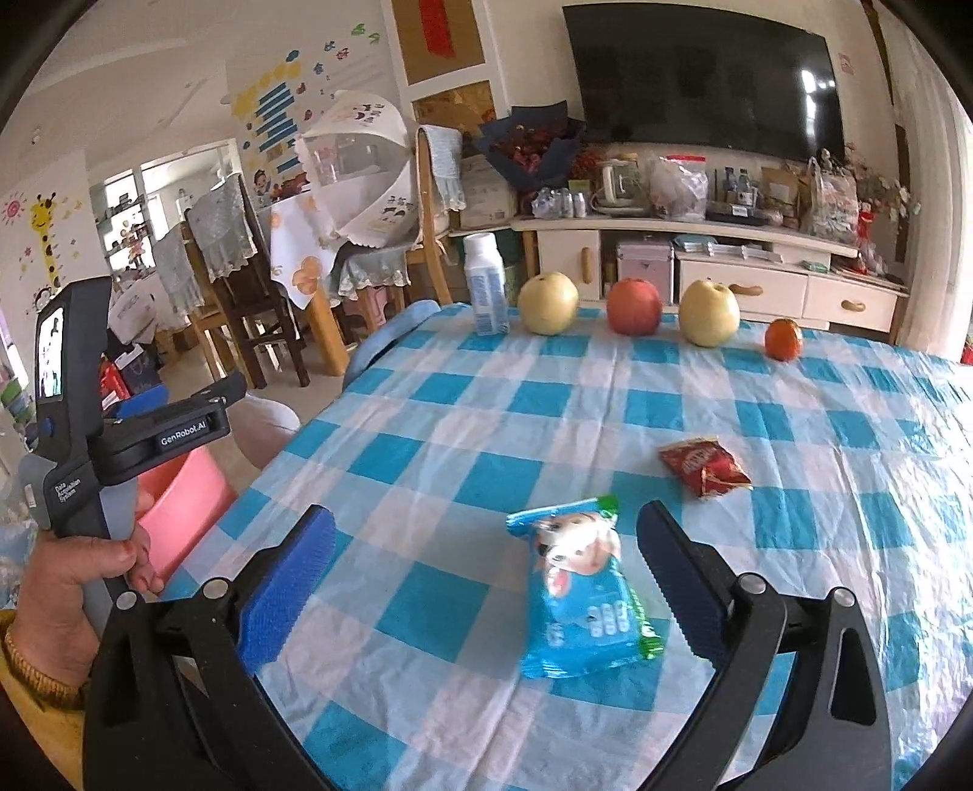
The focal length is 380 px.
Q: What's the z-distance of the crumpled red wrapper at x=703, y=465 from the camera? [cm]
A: 21.9 cm.
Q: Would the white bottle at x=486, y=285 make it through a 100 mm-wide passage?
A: Yes
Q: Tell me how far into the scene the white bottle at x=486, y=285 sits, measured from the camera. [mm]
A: The depth is 465 mm.
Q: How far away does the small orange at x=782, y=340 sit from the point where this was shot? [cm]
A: I'd estimate 33.4 cm.
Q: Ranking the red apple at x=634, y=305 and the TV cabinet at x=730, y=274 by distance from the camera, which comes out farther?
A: The farther one is the TV cabinet.
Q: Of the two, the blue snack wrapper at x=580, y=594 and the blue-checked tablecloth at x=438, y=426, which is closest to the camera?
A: The blue snack wrapper, by the look of it.
